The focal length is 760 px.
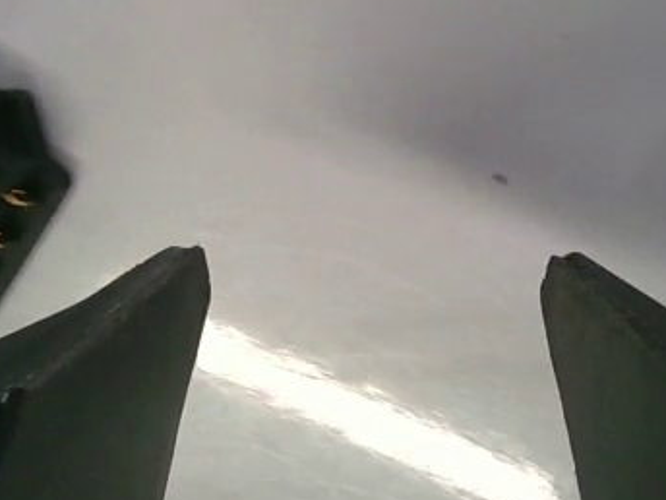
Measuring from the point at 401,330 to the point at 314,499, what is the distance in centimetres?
5.7

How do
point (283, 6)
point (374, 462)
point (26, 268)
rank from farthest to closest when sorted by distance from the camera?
point (26, 268)
point (374, 462)
point (283, 6)

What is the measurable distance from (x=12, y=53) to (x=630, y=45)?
0.560 ft

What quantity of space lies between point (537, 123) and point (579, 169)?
0.048 ft

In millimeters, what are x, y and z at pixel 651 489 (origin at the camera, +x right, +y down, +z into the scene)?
(40, 30, 94)

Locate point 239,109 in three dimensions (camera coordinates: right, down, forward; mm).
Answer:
(-25, -37, 201)

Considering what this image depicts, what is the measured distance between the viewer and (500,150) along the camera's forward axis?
17.9 centimetres

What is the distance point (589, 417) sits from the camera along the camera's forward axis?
12.2 cm

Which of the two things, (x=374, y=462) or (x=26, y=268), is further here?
(x=26, y=268)

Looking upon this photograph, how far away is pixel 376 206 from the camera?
0.19 m

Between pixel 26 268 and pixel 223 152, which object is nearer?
pixel 223 152

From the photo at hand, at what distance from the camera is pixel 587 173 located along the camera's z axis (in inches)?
6.81

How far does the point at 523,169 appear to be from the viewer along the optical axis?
0.584 feet

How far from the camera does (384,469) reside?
21.0 cm

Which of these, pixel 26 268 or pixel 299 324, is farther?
pixel 26 268

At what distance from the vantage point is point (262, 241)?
20.7 cm

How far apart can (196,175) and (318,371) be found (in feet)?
0.20

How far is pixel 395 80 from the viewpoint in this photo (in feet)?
0.60

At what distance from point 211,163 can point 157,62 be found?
0.03m

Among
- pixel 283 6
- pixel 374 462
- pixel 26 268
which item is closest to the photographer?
pixel 283 6

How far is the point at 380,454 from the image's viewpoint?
20.9 centimetres

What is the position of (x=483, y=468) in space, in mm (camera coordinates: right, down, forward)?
(39, 56, 199)

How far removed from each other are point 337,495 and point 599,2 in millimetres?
146
